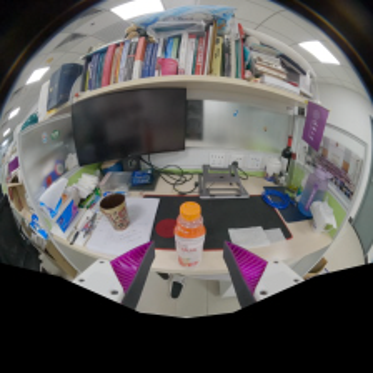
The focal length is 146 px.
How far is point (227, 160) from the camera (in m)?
0.795
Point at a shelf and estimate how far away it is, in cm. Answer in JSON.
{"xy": [167, 83], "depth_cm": 46.7}
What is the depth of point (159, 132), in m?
0.644
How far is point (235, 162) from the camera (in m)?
0.787
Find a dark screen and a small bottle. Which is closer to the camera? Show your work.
Dark screen: pixel (130, 122), depth ≈ 57.5 cm
Small bottle: pixel (190, 235), depth ≈ 27.4 cm
Compare the depths: 27.4 < 57.5
Answer: small bottle
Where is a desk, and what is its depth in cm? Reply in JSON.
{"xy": [250, 222], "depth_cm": 49.4}
